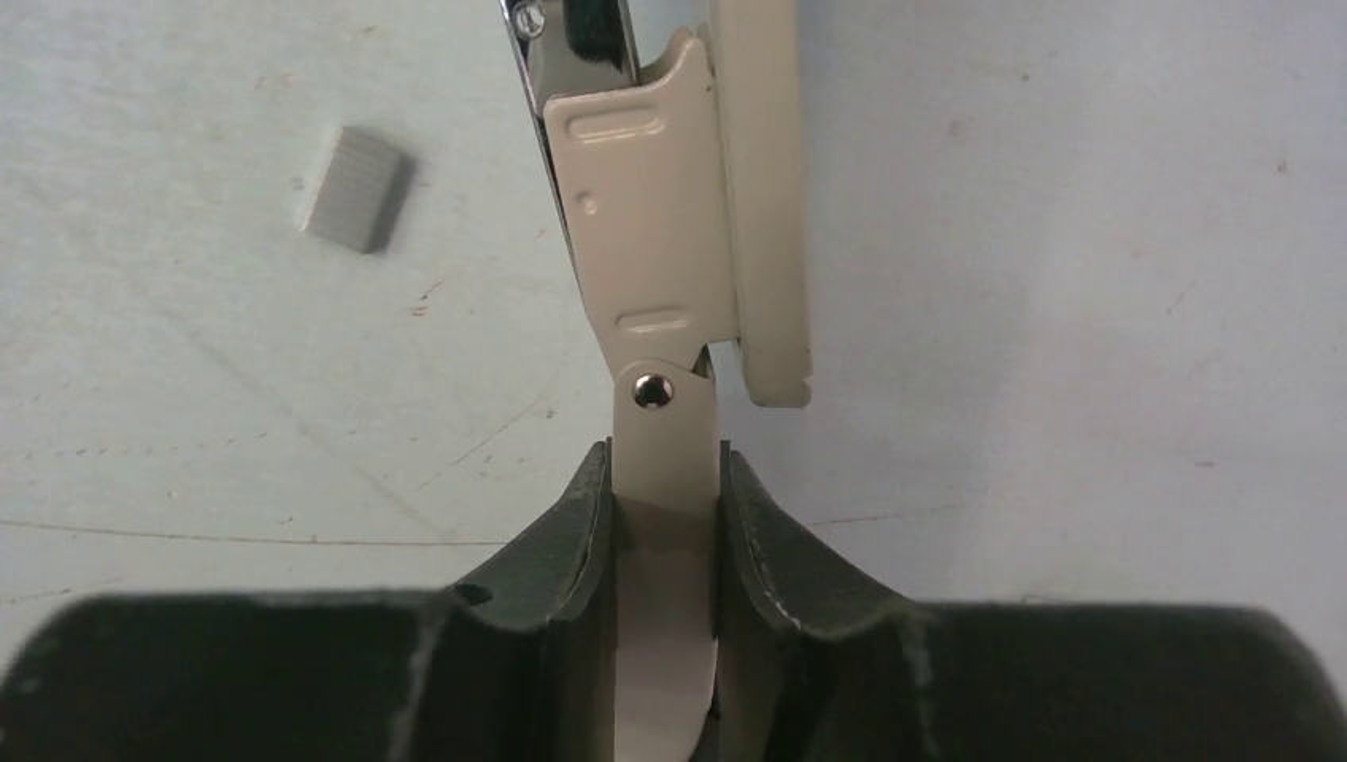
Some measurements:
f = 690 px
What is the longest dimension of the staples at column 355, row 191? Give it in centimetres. 2.4
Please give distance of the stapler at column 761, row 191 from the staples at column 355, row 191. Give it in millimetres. 90
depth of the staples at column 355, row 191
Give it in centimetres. 13.7
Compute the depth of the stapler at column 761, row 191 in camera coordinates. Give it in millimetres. 90
